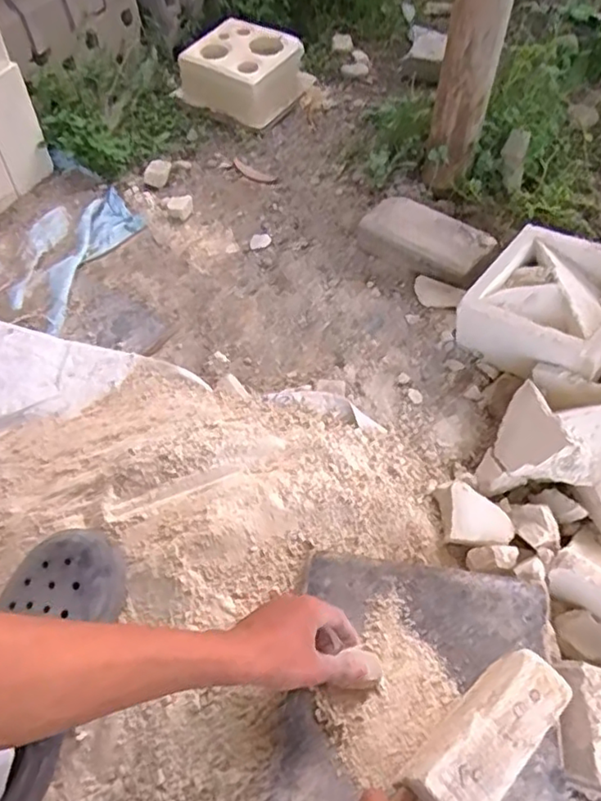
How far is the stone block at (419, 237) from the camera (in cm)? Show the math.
Edge pixels: (363, 216), (487, 268)
True span ≈ 22.3 cm
Apparent span = √((487 - 363)² + (268 - 216)²) = 134 px
Focal length ≈ 620 px
Depth = focal length · true span / apparent span = 620 · 22.3 / 134 = 103.2 cm
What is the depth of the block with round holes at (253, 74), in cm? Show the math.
Edge pixels: (183, 49), (302, 94)
True span ≈ 28.5 cm
Apparent span = √((302 - 183)² + (94 - 49)²) = 127 px
Depth = focal length · true span / apparent span = 620 · 28.5 / 127 = 139.1 cm
